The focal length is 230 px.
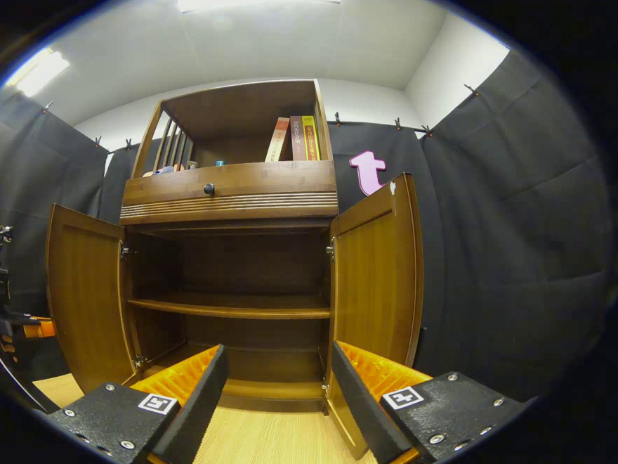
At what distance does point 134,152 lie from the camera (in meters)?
1.071

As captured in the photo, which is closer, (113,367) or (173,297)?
(113,367)

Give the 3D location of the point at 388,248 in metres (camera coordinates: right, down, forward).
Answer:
(0.100, 0.022, 0.268)

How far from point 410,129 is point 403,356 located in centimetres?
156.0

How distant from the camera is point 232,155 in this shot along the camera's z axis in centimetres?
99.9

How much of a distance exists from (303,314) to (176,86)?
2.909m

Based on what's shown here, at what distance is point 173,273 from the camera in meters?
0.782

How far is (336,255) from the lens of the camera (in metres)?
0.494

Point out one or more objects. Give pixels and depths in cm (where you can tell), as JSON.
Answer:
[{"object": "bare inner shelf", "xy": [230, 306], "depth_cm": 54.6}, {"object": "wooden desk", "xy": [269, 453]}, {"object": "dark knob", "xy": [208, 189], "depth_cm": 48.6}]

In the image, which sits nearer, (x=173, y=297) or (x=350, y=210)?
(x=350, y=210)

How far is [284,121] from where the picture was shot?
0.774 meters

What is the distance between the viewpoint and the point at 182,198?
491 millimetres

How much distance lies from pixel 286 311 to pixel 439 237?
3.116 ft

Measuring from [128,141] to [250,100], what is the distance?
1.083 m

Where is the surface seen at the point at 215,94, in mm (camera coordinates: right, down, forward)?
(-340, -637, 690)

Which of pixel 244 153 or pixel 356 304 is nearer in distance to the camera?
pixel 356 304

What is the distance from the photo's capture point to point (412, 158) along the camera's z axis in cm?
119.9

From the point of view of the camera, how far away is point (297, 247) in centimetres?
92.4
